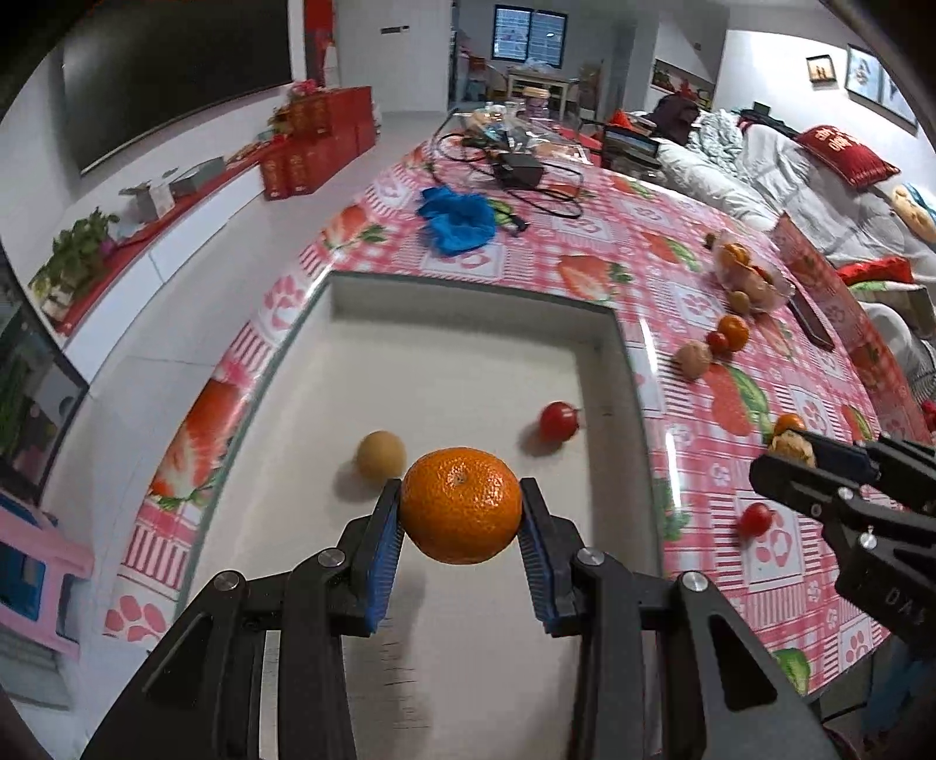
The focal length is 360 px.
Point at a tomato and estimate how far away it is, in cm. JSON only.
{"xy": [560, 418], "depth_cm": 18.9}
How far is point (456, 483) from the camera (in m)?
0.10
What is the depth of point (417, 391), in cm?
21.9
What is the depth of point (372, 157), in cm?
214.4
